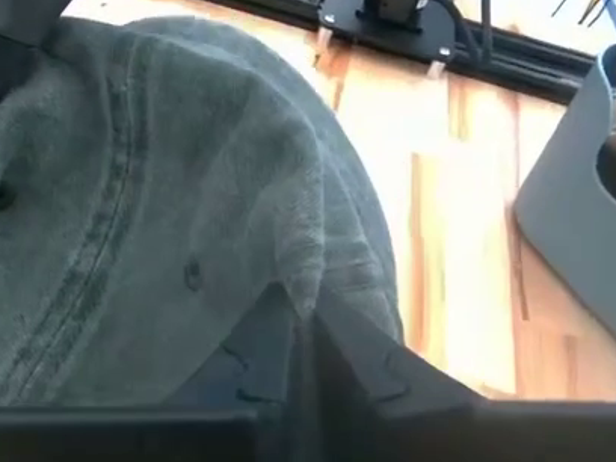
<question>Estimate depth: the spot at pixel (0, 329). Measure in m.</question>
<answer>About 0.131 m</answer>
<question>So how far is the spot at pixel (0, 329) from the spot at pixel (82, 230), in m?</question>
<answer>About 0.036 m</answer>
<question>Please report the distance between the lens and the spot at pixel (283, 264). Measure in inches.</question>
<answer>About 4.2 in</answer>
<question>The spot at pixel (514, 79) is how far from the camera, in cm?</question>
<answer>About 47.7 cm</answer>
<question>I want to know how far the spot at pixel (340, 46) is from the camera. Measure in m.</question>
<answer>About 0.464 m</answer>
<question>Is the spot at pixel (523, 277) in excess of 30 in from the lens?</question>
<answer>No</answer>
